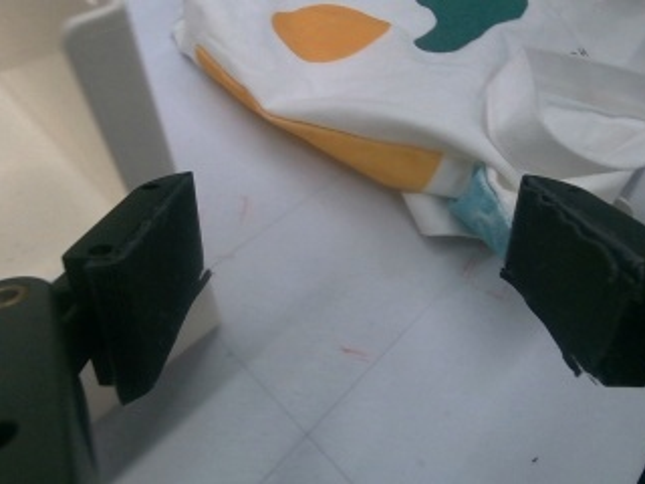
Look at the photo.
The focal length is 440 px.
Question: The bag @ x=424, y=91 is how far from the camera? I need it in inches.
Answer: About 9.3 inches

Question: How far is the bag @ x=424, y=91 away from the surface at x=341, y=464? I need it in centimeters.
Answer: About 18.9 centimeters

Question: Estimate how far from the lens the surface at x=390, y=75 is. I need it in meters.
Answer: About 0.267 meters

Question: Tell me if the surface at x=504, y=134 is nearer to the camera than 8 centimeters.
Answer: No

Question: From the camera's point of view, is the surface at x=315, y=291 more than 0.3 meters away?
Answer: No

